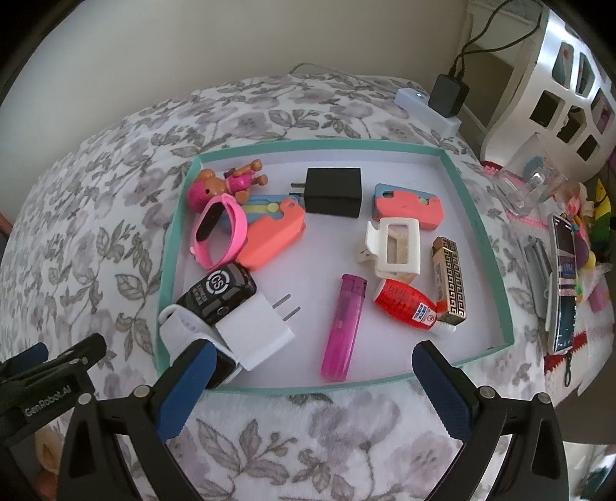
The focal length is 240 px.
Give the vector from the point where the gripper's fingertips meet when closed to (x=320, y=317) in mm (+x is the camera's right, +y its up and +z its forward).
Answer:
(5, -1, 59)

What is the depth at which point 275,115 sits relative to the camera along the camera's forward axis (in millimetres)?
298

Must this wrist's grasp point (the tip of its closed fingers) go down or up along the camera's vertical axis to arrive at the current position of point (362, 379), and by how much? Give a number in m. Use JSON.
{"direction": "down", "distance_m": 0.048}

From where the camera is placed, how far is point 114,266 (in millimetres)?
209

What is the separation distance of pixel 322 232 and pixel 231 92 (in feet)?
1.237

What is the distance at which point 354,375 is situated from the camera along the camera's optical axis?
0.558 feet

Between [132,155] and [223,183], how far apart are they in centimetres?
27.3

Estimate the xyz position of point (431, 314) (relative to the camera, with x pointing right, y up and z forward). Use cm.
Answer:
(9.3, -3.4, 16.7)

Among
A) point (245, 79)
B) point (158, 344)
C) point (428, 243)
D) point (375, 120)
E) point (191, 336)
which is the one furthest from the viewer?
point (245, 79)

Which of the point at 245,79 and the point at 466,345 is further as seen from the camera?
the point at 245,79

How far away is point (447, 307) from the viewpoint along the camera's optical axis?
154mm

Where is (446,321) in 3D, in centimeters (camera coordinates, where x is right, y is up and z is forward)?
(10.5, -4.0, 16.2)

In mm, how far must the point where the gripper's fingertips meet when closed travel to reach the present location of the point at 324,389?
47

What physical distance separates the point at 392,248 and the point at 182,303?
17.7 cm

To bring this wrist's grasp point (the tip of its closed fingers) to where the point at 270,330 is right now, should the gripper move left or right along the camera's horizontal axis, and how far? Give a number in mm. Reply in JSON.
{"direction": "left", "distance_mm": 30}

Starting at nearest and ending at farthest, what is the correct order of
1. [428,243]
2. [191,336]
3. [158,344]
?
[191,336]
[158,344]
[428,243]

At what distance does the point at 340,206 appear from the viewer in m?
0.208

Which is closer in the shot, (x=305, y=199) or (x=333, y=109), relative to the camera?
(x=305, y=199)

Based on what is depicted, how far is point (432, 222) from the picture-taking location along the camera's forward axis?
0.669 feet

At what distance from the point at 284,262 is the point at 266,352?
0.268 feet

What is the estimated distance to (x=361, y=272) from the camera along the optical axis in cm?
20.2

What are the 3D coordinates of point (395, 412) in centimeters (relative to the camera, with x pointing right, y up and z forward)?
(6.7, -11.4, 15.9)

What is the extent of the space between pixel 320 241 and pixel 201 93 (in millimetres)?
447

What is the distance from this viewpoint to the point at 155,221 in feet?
0.755

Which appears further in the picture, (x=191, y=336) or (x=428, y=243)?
(x=428, y=243)

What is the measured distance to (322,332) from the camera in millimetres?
184

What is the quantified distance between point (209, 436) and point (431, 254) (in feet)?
0.856
